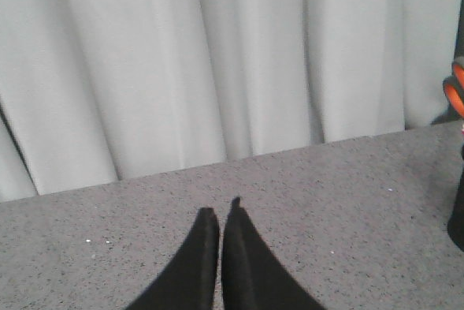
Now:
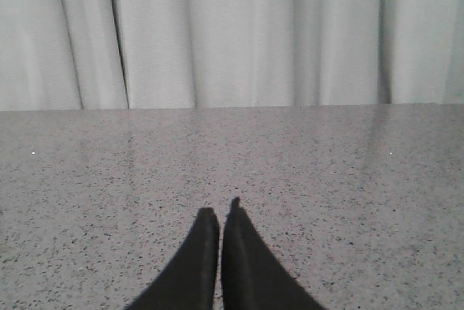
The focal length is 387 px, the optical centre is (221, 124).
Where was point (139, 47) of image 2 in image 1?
[35, 131]
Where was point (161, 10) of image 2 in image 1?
[53, 87]
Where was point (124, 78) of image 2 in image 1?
[24, 164]
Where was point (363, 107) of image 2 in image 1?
[298, 155]
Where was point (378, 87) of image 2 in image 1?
[310, 125]
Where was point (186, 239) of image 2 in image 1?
on the gripper
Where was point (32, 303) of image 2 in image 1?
out of view
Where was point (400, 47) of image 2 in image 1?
[329, 87]
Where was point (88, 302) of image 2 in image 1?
out of view
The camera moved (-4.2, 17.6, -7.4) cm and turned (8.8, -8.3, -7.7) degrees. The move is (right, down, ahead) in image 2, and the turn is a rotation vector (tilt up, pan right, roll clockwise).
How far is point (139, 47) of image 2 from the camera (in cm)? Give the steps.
In image 1: (35, 131)
Lens distortion: small
Corrected for the turn = (35, 131) rotated by (-8.8, 8.3, 7.7) degrees = (95, 169)
Shift in y = 169 - 47 = 122 px
Pixels from centre = 169 - 124 = 45 px
Depth = (focal length * move down - pixels from centre * move ahead) / shift = (387 * 17.6 - 45 * (-7.4)) / 122 = (6811.2 - (-333)) / 122 = 7144.2 / 122 = 58.6 cm
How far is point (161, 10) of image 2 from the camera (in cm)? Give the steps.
In image 1: (53, 87)
Lens distortion: small
Corrected for the turn = (53, 87) rotated by (-8.8, 8.3, 7.7) degrees = (119, 130)
Shift in y = 130 - 10 = 120 px
Pixels from centre = 130 - 124 = 6 px
Depth = (focal length * move down - pixels from centre * move ahead) / shift = (387 * 17.6 - 6 * (-7.4)) / 120 = (6811.2 - (-44.4)) / 120 = 6855.6 / 120 = 57.1 cm
